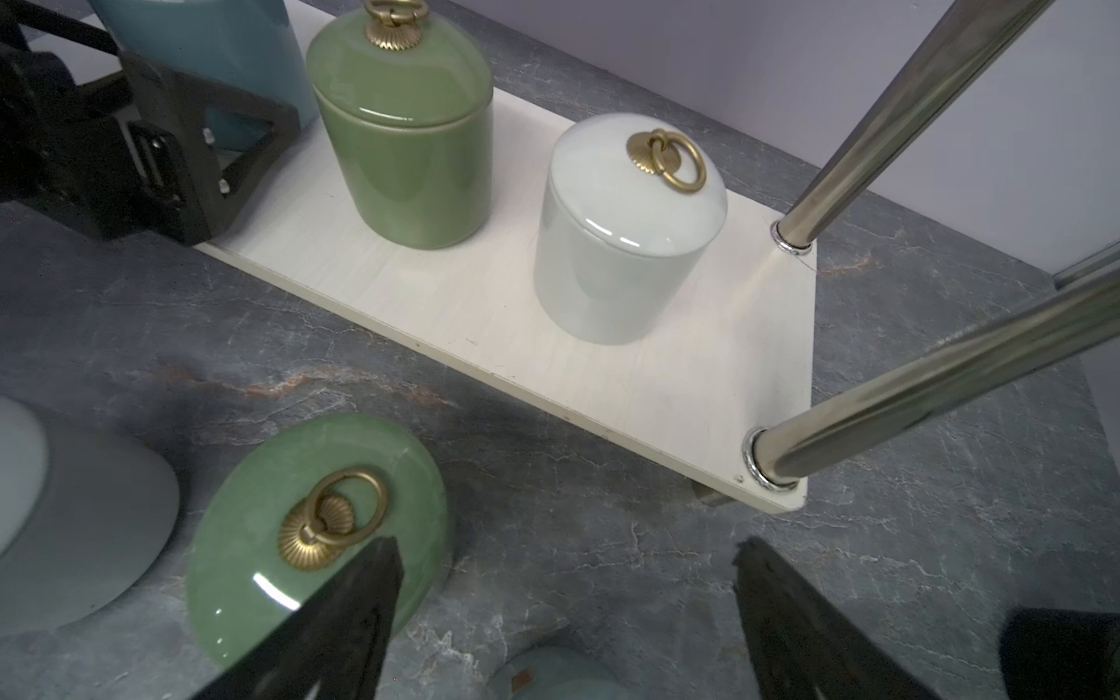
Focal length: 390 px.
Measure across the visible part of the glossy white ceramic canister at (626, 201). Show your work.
Physical span ≈ 9.6 cm
Opposite edges: (548, 314), (676, 132)
Span in pixels = √((676 - 548)² + (314 - 132)²) = 223 px
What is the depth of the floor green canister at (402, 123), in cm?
16.9
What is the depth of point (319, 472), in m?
0.135
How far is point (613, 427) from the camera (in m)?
0.192
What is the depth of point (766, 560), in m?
0.083
